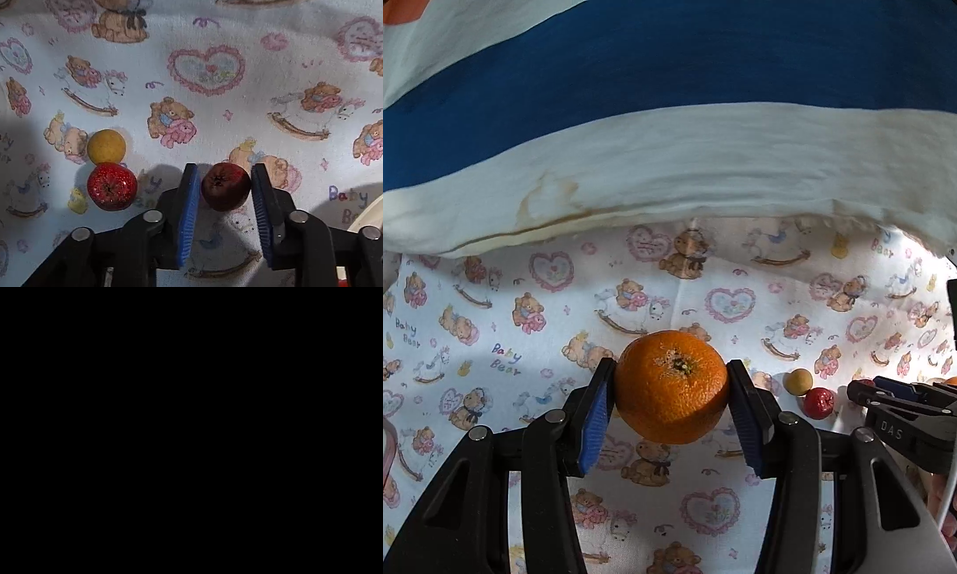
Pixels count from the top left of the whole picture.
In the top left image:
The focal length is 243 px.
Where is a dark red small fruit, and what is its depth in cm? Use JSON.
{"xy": [225, 186], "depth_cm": 10.8}
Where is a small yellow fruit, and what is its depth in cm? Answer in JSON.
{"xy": [106, 147], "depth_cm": 11.9}
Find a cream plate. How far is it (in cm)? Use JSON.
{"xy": [379, 207], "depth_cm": 11.7}
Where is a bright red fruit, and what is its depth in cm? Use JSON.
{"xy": [112, 186], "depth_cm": 10.5}
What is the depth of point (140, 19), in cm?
7.4
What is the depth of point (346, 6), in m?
0.06
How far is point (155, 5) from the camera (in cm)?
7.0
